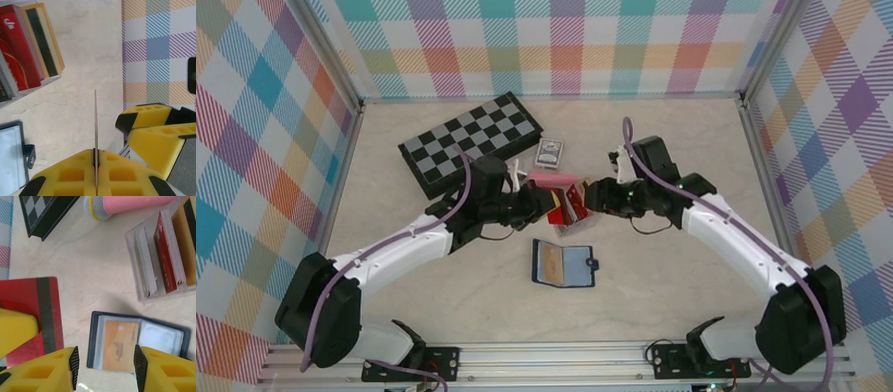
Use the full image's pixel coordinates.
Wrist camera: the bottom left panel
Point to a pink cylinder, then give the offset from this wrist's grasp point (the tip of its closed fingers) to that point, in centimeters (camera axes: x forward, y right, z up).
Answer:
[126, 202], offset (15.7, 3.9, 18.0)

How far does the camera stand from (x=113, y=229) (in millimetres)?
303

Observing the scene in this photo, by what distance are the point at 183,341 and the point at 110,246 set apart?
204 millimetres

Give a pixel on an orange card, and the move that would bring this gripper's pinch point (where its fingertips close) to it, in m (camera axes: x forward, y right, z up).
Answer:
(118, 349), offset (0.173, 0.029, -0.057)

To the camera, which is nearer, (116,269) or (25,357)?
(25,357)

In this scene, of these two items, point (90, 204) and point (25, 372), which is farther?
point (90, 204)

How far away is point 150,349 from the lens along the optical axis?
0.270 ft

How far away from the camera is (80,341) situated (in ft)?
1.199

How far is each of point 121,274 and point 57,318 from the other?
0.619 ft

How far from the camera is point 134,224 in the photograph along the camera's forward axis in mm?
274

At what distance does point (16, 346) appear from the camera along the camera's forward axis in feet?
0.386

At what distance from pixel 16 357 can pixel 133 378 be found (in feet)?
0.706

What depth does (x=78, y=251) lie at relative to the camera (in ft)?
1.208

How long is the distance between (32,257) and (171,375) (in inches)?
20.62

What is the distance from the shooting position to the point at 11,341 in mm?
116

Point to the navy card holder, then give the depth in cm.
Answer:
(138, 341), 26.1 cm

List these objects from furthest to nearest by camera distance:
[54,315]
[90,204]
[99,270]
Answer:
1. [99,270]
2. [90,204]
3. [54,315]

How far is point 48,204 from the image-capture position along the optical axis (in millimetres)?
375

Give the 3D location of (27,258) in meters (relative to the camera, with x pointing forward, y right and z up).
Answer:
(0.535, -0.231, 0.115)

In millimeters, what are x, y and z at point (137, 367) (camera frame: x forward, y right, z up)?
(83, 21, -39)
